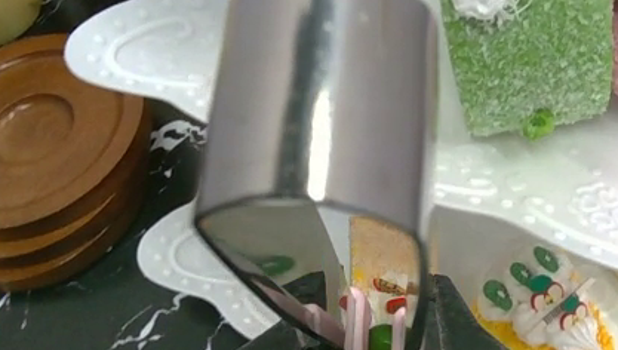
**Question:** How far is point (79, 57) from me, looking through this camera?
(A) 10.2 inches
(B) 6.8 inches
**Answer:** B

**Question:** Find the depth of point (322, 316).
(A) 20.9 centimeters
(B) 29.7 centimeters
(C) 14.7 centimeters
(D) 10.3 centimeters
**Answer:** D

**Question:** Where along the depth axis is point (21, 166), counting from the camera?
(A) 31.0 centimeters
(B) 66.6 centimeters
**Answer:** A

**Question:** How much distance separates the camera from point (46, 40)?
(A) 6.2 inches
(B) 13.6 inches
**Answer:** B

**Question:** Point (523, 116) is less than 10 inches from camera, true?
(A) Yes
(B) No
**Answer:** A

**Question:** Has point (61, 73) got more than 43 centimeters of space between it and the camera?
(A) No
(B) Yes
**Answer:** A

